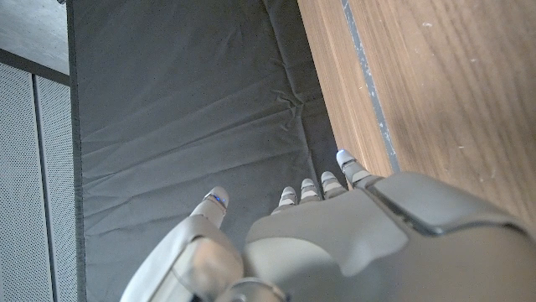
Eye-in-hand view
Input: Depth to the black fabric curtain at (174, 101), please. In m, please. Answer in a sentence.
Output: Its depth is about 0.590 metres.
